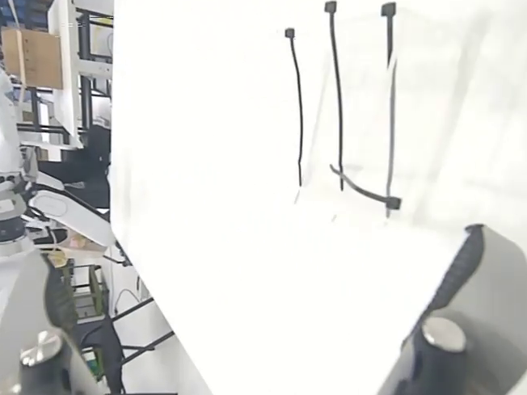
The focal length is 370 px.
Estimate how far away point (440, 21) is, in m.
0.17
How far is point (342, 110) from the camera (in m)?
0.20
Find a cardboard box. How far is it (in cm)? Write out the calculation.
Location: (39, 70)
Endpoints: (29, 85), (34, 30)
Apparent size = sqrt((34 - 29)^2 + (85 - 30)^2) = 55 px
True size ≈ 23.4 cm
Depth = focal length * true size / apparent size = 370 * 23.4 / 55 = 157.4 cm
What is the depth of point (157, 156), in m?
0.51
